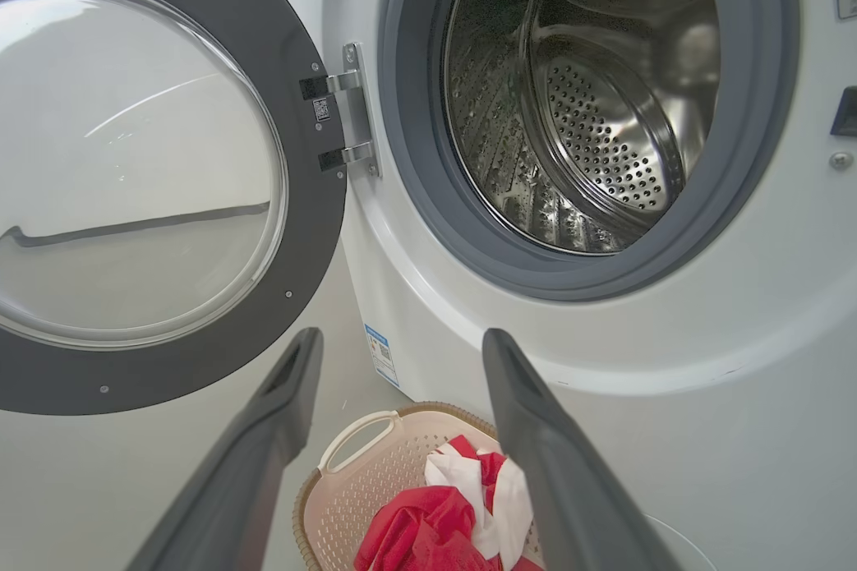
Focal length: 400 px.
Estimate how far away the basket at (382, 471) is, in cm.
43.0
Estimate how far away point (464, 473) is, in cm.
44.8
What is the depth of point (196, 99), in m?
0.380
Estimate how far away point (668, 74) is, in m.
0.515
